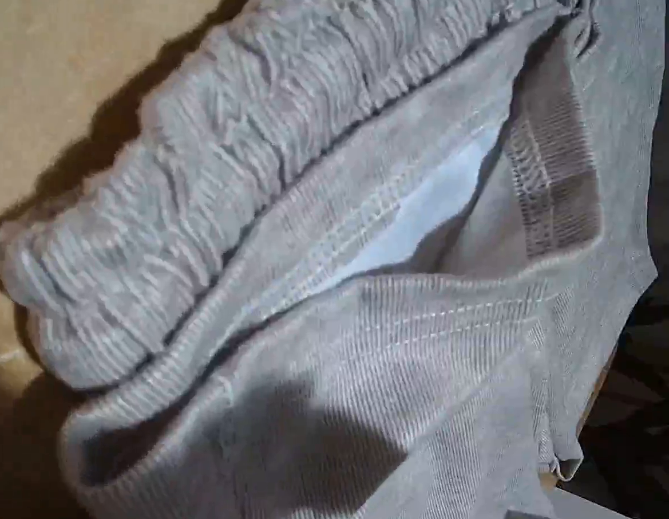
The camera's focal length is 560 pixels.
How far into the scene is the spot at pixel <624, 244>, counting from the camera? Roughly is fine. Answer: 18 inches
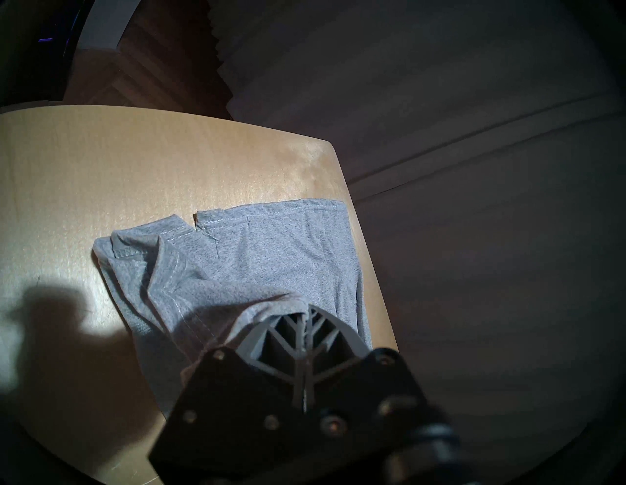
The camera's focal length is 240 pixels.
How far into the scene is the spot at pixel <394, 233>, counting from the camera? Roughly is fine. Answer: 37 inches
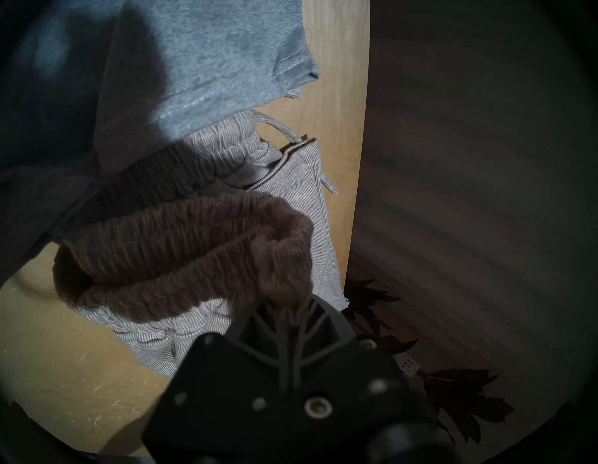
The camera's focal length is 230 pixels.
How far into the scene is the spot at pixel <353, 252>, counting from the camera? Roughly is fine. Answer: 52 inches
